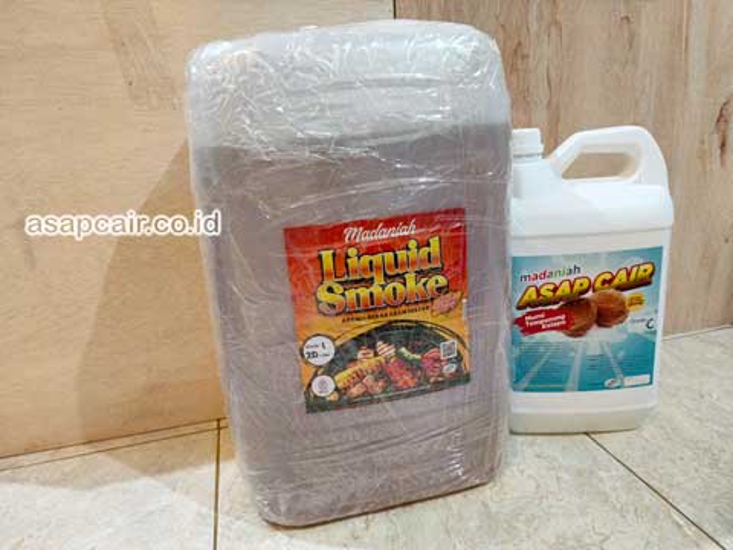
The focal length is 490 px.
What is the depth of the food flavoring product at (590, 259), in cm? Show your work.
Edge pixels: (591, 129), (590, 432)
Actual span ≈ 33.8 cm
Span in the image = √((591 - 590)² + (432 - 129)²) = 303 px
Depth = focal length × actual span / span in the image = 490 × 33.8 / 303 = 54.7 cm
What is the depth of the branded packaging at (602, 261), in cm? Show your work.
Edge pixels: (597, 128), (595, 431)
Actual span ≈ 33.7 cm
Span in the image = √((597 - 595)² + (431 - 128)²) = 303 px
Depth = focal length × actual span / span in the image = 490 × 33.7 / 303 = 54.5 cm
